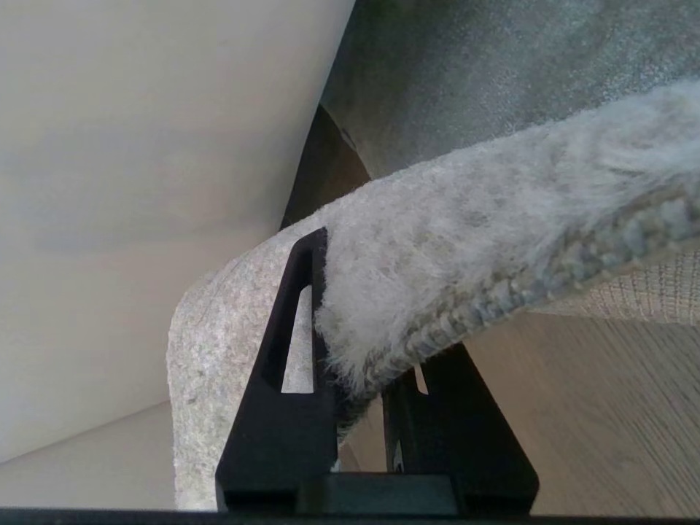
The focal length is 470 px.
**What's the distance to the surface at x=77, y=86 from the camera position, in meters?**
0.223 meters.

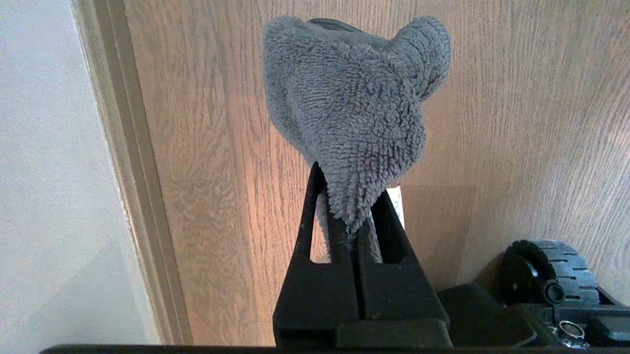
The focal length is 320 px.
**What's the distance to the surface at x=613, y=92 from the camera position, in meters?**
0.437 meters.

